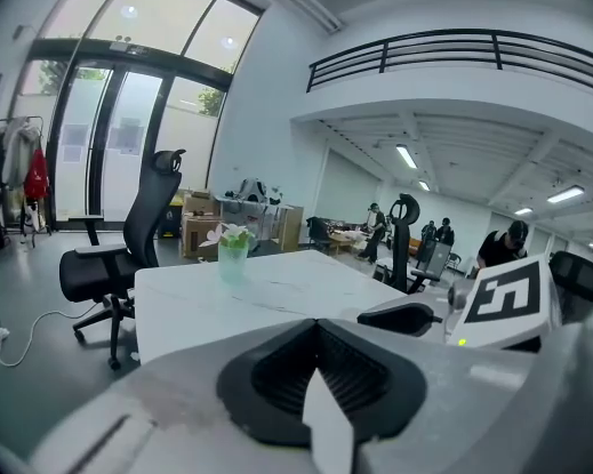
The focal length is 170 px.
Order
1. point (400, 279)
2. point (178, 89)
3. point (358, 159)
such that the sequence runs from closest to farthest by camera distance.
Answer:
point (400, 279) → point (178, 89) → point (358, 159)

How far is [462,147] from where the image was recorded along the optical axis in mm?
1873

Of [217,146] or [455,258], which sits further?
[455,258]

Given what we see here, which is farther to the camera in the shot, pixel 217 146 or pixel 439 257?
pixel 439 257

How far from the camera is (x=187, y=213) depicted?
204.6 centimetres

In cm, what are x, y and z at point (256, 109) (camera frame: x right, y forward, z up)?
(-67.2, 234.2, 204.0)

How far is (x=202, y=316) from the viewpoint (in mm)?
303

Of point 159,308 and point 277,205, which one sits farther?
point 277,205

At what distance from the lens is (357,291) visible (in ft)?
1.71

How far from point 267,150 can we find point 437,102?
2.47 m

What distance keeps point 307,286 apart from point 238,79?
123.23 inches

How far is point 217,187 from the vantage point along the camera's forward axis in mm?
2503

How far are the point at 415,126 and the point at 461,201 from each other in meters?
2.96

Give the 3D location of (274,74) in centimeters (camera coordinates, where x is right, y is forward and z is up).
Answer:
(-41.5, 222.1, 271.5)

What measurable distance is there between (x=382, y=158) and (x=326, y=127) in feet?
5.71

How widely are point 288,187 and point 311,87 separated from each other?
77.17 inches

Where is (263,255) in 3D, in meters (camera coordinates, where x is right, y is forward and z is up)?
(-0.480, 2.475, -0.266)

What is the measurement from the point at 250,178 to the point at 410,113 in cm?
240.3

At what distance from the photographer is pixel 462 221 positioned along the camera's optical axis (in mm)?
3295

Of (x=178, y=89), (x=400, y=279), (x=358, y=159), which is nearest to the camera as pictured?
(x=400, y=279)

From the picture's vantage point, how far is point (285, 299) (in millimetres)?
423

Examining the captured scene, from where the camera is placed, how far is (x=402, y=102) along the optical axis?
1.38 m

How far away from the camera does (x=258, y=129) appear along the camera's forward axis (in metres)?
2.49
